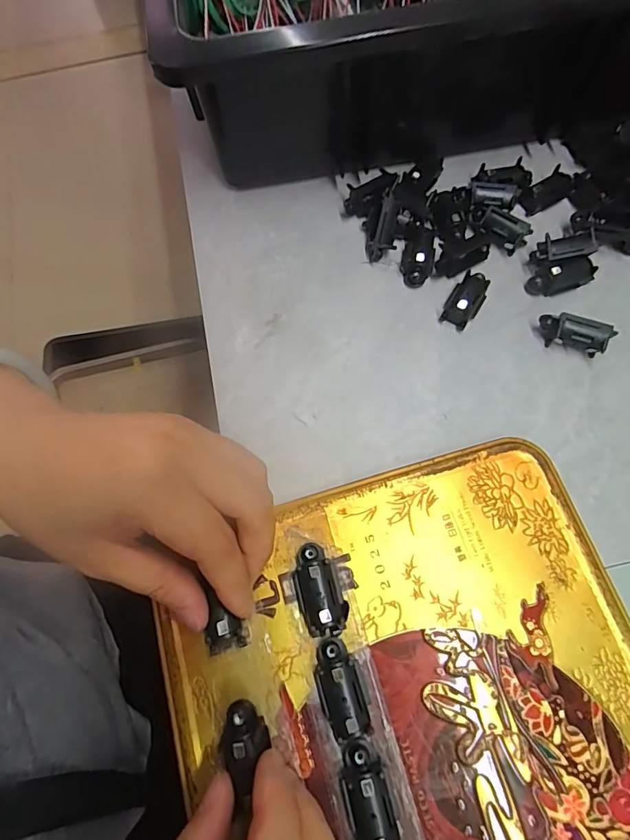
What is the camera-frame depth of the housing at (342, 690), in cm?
18.1
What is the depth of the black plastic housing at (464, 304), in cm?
25.7
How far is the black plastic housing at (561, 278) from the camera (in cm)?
25.9
